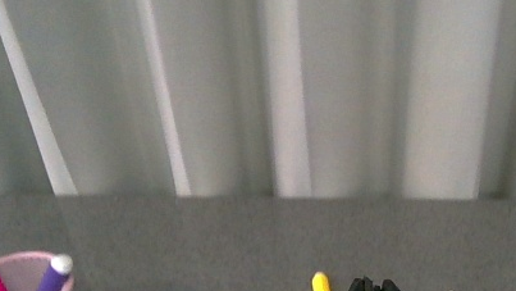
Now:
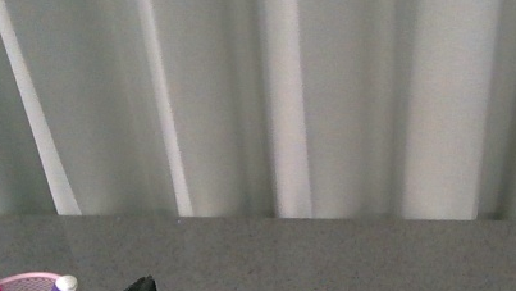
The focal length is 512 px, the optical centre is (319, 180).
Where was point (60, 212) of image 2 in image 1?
[57, 192]
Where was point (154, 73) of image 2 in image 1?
[149, 50]
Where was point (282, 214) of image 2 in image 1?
[281, 194]
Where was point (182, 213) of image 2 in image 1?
[180, 193]
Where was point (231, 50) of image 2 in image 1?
[228, 26]
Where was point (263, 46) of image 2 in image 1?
[260, 22]
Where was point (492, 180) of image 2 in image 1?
[493, 159]
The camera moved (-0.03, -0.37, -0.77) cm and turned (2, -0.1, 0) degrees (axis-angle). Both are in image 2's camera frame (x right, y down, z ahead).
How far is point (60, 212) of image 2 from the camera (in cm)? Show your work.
Same point in image 1: (57, 192)
Lens distortion: small
Without the rotation = (57, 192) rotated by (-2, 0.1, 0) degrees = (58, 210)
Parallax in x = 58 − 60 = -2 px, too small to triangulate
Estimated depth ≈ 67.4 cm
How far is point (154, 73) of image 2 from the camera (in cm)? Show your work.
Same point in image 1: (149, 50)
Lens distortion: small
Without the rotation = (149, 50) rotated by (-2, 0.1, 0) degrees = (151, 69)
Parallax in y = 69 − 73 = -4 px, too small to triangulate
Estimated depth ≈ 56.6 cm
